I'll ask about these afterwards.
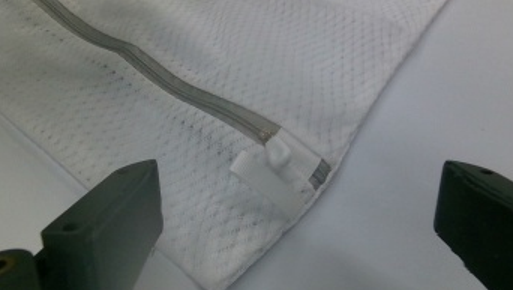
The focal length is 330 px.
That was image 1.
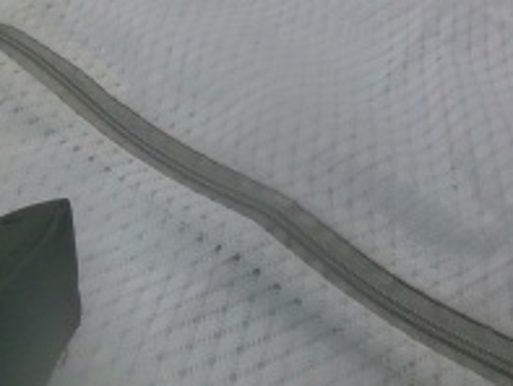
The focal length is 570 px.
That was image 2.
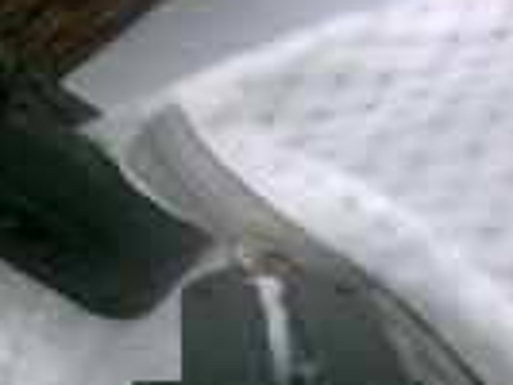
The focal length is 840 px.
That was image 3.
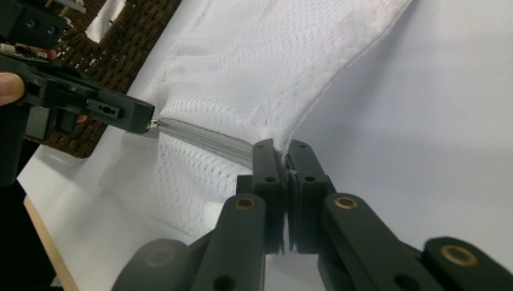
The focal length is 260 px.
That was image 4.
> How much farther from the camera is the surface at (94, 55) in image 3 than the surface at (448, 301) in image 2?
10.9 centimeters
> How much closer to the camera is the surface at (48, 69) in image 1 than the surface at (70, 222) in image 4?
10.0 centimeters
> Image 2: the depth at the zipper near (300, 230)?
16.4 centimeters
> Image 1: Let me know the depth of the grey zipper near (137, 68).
20.6 centimeters
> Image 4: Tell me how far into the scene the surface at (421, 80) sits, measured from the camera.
13.9 centimeters
